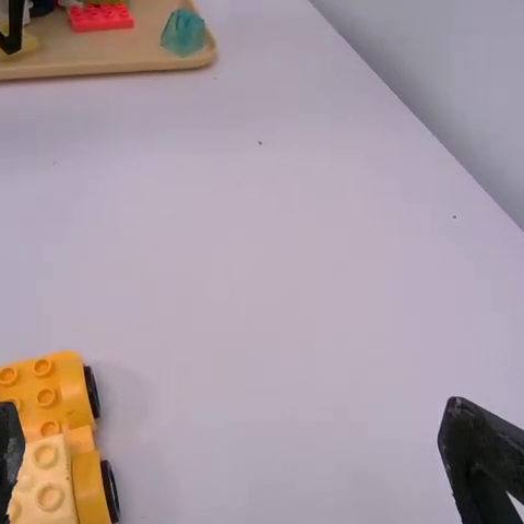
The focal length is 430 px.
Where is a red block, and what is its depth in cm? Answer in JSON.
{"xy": [102, 16], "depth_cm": 44.6}
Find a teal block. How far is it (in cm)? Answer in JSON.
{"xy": [183, 32], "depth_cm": 42.8}
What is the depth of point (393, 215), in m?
0.342
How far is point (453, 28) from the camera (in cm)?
40.8
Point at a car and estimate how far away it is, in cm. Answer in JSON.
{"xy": [43, 427], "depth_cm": 19.4}
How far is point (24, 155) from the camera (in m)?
0.330
